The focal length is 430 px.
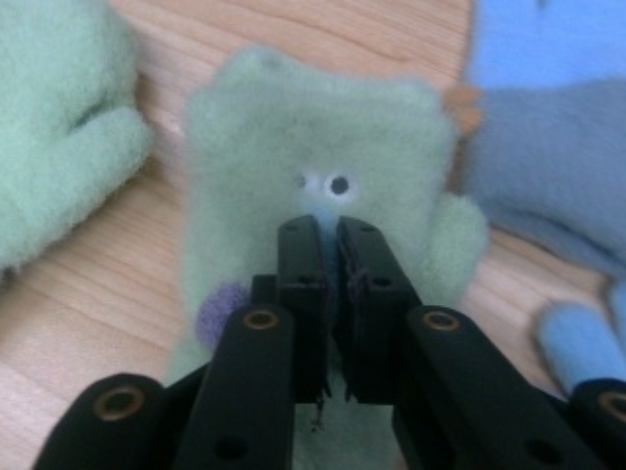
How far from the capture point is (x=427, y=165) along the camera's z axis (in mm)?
91

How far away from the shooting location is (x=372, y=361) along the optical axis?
3.01 inches

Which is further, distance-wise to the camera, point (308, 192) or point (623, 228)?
point (623, 228)

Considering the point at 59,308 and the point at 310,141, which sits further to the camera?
the point at 59,308

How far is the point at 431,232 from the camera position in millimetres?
94

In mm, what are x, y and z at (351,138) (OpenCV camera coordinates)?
(8, -20, 90)

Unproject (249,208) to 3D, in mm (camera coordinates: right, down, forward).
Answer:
(-14, -6, 90)

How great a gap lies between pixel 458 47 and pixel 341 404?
124mm

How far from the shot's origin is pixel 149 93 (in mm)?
132

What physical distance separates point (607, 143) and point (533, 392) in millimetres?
101

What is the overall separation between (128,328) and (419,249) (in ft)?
0.26

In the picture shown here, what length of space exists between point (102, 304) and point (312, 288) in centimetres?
7.1

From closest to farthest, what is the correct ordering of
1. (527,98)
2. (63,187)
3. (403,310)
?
1. (403,310)
2. (63,187)
3. (527,98)

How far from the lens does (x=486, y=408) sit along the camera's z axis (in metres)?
0.05

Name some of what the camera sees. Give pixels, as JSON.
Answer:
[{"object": "small purple tag", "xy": [218, 312]}]

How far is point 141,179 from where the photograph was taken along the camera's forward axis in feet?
0.41

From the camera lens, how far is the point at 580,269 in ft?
0.42

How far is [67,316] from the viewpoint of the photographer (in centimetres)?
11.1
